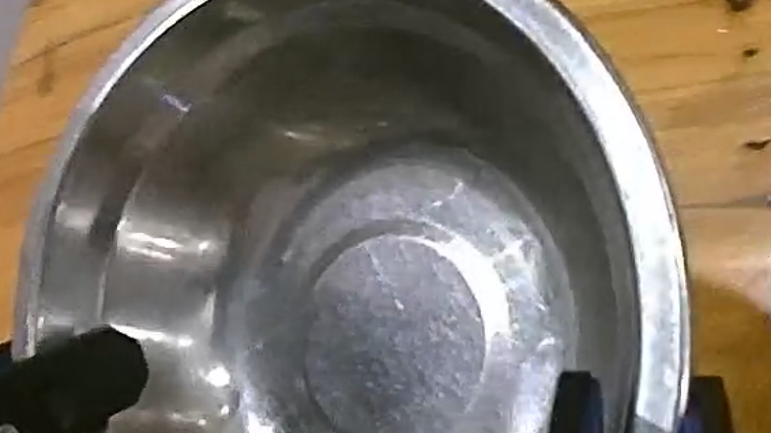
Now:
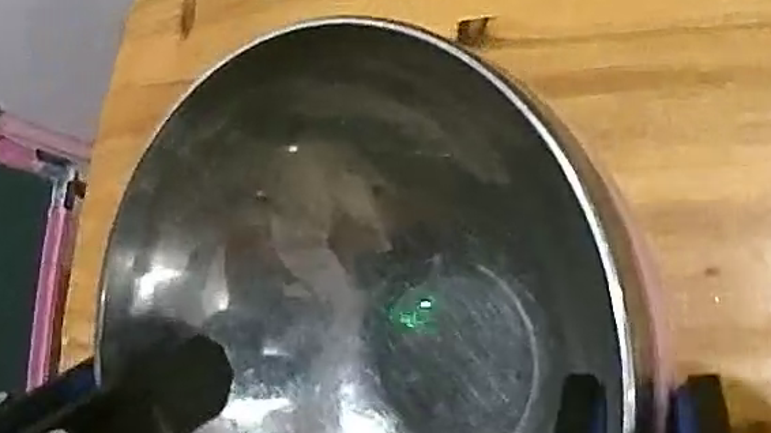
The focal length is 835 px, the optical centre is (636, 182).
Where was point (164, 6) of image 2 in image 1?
[29, 71]
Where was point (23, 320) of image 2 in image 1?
out of view
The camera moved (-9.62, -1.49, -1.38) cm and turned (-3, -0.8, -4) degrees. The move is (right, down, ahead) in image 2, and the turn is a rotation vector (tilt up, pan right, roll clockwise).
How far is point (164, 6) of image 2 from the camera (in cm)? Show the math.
In image 1: (29, 71)
Lens distortion: too large to triangulate
Estimated depth ≈ 48.6 cm
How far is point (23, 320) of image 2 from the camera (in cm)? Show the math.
In image 1: out of view, so can't triangulate
Estimated depth ≈ 61.1 cm
